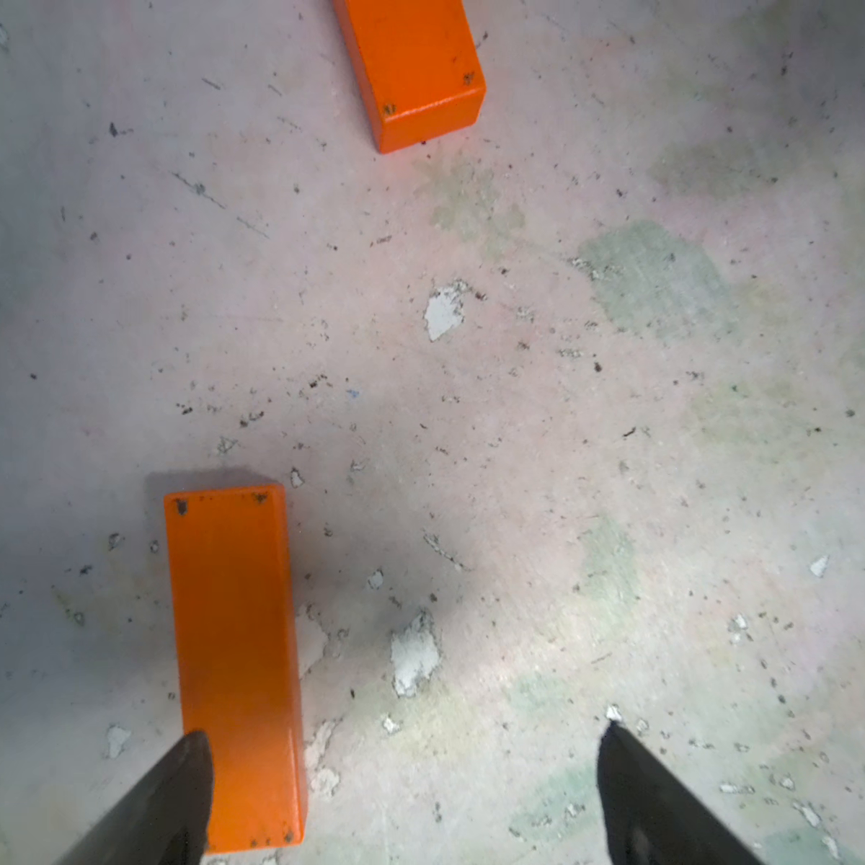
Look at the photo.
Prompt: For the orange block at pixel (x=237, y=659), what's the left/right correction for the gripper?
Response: 4.0 centimeters to the left or so.

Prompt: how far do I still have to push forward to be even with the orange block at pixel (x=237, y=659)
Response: Estimated 2.2 centimeters.

